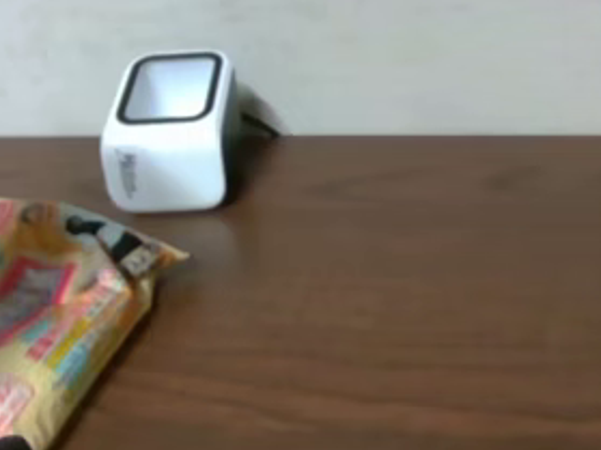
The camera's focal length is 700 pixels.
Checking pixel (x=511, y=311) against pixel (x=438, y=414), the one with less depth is pixel (x=438, y=414).
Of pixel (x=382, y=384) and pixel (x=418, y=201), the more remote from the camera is pixel (x=418, y=201).
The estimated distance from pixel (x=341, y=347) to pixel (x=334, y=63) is 30.1 cm.
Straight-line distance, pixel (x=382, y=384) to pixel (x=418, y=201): 19.2 cm.
